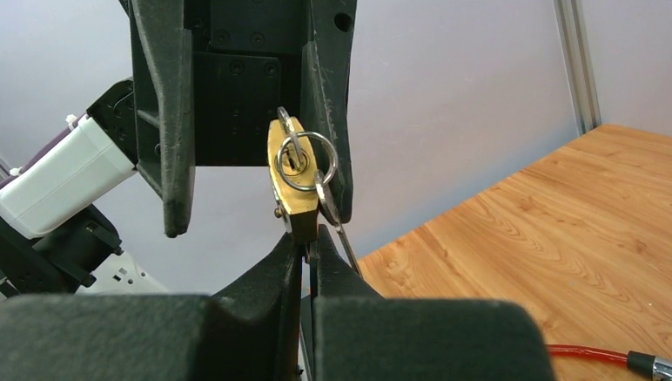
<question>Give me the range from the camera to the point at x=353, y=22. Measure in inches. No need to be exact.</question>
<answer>6 in</answer>
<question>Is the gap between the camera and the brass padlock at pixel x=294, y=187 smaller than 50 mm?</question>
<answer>nope</answer>
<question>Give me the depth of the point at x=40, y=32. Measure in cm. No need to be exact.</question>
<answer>55 cm</answer>
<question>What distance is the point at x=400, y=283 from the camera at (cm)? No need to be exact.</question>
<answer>66 cm</answer>
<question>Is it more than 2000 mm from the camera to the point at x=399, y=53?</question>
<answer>nope</answer>
